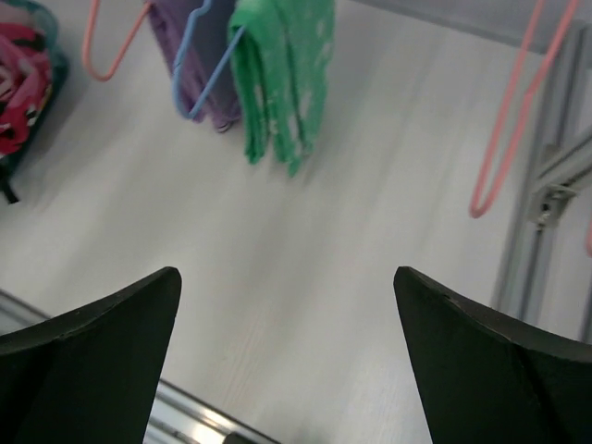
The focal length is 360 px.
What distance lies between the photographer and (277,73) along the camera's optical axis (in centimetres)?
33.1

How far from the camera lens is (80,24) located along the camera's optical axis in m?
0.68

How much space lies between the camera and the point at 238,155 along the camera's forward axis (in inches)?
22.53

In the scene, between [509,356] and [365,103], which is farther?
[365,103]

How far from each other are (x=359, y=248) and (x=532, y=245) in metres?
0.22

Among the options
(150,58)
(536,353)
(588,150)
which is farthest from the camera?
(150,58)

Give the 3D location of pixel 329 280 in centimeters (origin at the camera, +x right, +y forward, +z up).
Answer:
(4.7, 50.3, -7.7)

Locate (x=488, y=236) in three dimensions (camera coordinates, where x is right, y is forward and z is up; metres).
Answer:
(0.272, 0.507, -0.016)

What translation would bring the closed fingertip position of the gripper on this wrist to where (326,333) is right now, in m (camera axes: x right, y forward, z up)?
(0.044, 0.333, -0.124)

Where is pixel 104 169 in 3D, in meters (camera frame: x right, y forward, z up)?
(-0.310, 0.582, 0.090)

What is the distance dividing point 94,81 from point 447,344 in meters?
0.73

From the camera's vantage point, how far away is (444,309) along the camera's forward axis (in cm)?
10.3

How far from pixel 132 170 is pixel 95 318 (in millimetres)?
544

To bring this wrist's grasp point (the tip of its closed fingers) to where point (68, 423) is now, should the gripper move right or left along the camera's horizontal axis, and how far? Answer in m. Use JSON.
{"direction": "left", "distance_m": 0.044}

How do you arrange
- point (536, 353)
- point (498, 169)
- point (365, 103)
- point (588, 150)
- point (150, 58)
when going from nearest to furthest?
point (536, 353) < point (588, 150) < point (498, 169) < point (365, 103) < point (150, 58)

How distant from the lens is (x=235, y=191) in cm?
55.4

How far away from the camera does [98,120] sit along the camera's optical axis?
612 mm

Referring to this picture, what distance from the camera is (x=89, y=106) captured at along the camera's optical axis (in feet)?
2.04

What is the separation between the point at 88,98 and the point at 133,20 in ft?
0.59

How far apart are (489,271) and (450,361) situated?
17.82 inches

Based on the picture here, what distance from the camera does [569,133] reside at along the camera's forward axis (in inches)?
20.04

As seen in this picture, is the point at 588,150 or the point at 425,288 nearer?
the point at 425,288

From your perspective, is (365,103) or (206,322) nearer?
(206,322)

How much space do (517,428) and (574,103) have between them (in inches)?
24.35

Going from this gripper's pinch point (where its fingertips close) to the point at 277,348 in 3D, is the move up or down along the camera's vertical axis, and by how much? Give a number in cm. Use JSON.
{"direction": "down", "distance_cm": 14.3}

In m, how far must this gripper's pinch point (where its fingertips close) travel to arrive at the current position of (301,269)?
0.36

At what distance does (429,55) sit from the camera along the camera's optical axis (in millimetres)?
607
